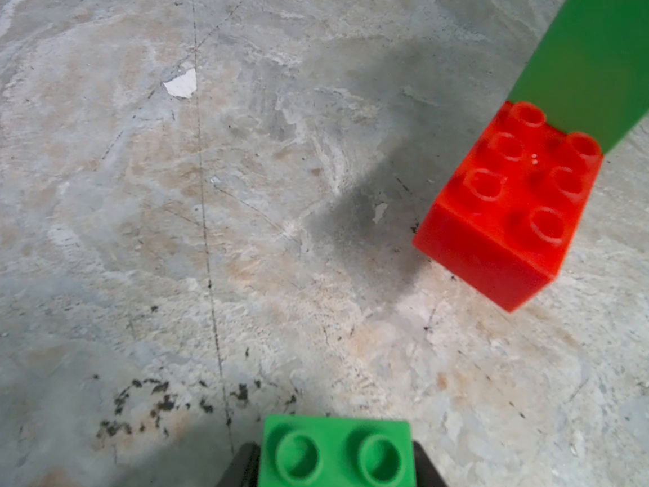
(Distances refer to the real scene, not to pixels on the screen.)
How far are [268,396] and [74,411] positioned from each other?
0.056 metres

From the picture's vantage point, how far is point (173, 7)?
8.52 inches

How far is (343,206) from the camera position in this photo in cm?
16.1

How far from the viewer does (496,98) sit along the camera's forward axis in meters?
0.213

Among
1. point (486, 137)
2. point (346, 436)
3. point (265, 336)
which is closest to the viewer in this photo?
point (346, 436)

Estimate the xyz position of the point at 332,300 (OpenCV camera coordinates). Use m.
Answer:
(0.003, 0.019, 0.139)

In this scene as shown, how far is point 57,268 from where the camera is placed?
132mm

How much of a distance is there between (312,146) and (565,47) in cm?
10.4

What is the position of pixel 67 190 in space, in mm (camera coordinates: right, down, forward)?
(-100, -19, 147)

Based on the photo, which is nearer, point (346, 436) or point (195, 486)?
point (346, 436)

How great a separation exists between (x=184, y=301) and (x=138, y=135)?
0.259 ft

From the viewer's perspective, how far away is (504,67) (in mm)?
231

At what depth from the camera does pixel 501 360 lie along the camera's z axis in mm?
136

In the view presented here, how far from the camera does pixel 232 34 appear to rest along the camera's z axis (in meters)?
0.211

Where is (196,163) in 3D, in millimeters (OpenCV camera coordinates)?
(-55, -32, 162)

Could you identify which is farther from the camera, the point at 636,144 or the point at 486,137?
the point at 636,144

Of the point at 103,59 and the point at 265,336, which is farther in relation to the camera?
the point at 103,59

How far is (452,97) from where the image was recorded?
0.209m

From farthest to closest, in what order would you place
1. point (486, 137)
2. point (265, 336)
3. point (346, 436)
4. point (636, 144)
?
point (636, 144)
point (265, 336)
point (486, 137)
point (346, 436)

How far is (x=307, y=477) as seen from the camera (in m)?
0.073

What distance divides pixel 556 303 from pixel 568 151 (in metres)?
0.073

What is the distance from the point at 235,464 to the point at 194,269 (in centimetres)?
7.1

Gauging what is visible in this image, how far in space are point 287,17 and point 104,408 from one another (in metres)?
0.212
